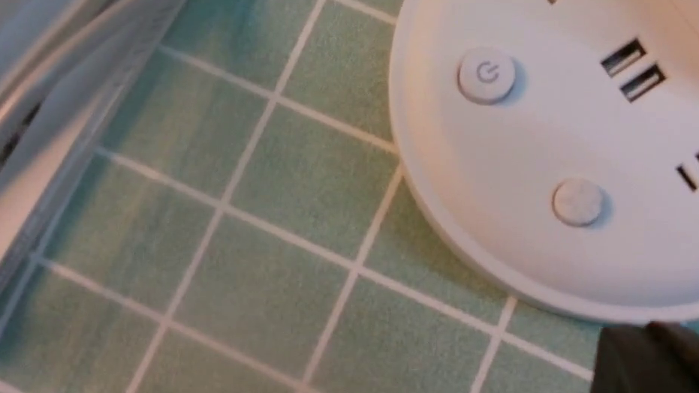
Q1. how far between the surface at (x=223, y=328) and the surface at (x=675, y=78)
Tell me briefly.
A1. Between the surface at (x=223, y=328) and the surface at (x=675, y=78), the distance is 14.8 centimeters.

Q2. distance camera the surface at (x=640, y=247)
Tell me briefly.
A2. The surface at (x=640, y=247) appears at a camera distance of 17.1 centimeters.

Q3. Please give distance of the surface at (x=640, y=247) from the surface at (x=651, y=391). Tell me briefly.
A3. The 3D distance between the surface at (x=640, y=247) and the surface at (x=651, y=391) comes to 9.1 centimeters.

